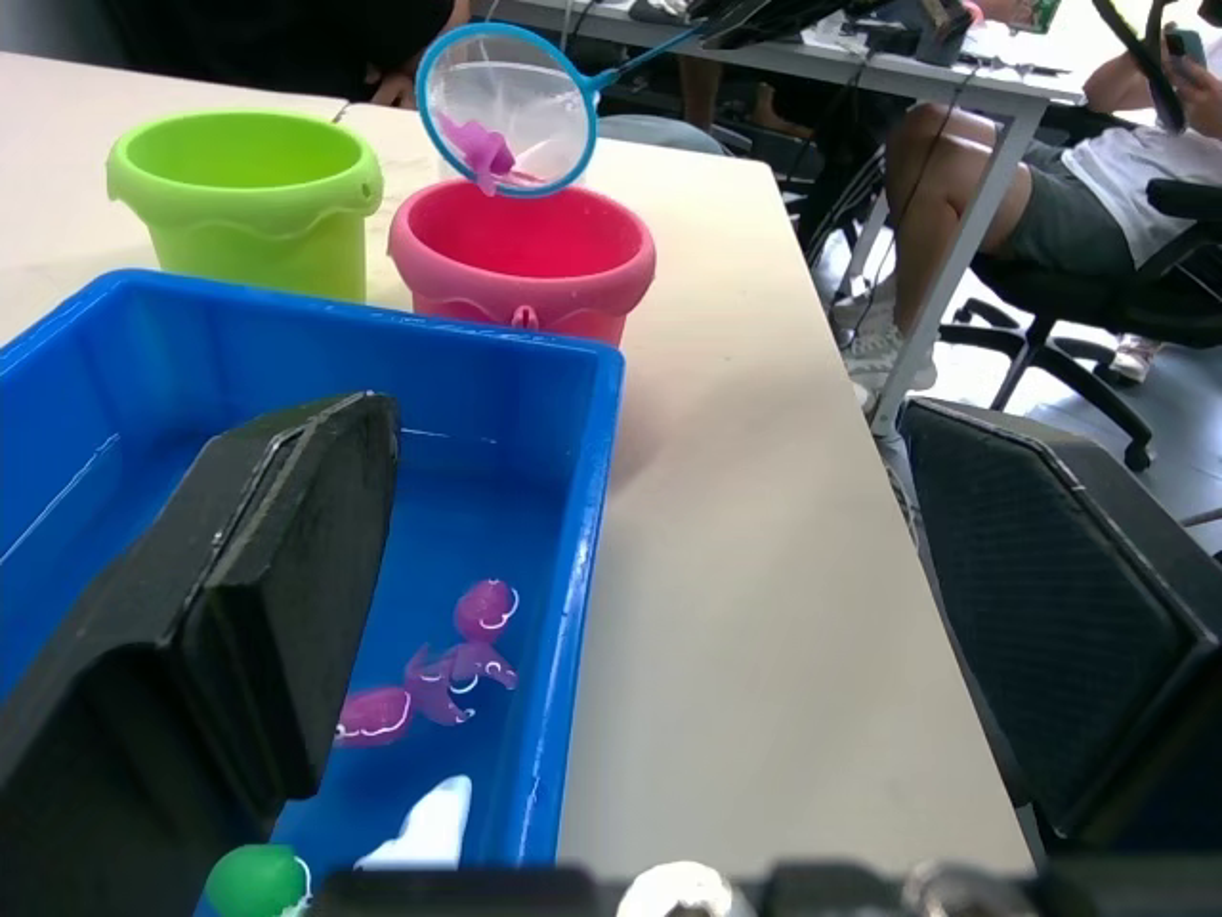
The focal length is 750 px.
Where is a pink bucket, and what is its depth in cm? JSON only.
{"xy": [562, 262], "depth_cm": 35.9}
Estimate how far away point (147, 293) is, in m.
0.263
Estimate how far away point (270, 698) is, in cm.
6.2
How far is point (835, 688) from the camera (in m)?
0.259
